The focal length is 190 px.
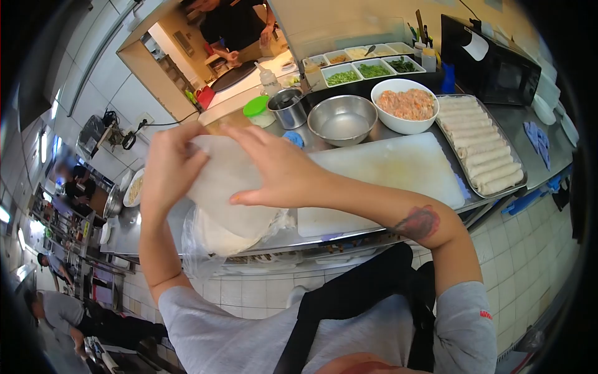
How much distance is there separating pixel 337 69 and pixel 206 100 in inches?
32.69

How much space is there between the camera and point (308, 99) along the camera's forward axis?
1.732ft

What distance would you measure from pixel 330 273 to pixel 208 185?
1086 mm

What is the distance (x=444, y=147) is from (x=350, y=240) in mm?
344

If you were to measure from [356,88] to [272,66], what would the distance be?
2.077 ft

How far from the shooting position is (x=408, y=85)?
1.340ft

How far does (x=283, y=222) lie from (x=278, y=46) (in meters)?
1.336

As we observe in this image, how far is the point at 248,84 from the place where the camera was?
1.024 meters

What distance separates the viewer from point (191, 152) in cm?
19.0

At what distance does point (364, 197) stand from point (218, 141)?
0.622ft

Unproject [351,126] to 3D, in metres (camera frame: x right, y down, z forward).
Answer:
(0.155, -0.179, 0.464)

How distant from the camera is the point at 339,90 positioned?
1.795 feet

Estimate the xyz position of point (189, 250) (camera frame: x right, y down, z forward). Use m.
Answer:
(-0.271, 0.148, 0.445)

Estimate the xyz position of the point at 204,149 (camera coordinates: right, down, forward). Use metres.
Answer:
(-0.101, -0.052, 0.202)

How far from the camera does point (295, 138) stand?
51.3 cm

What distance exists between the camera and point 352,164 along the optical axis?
0.417 m

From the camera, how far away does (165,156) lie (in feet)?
0.532

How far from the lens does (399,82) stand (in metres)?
0.415
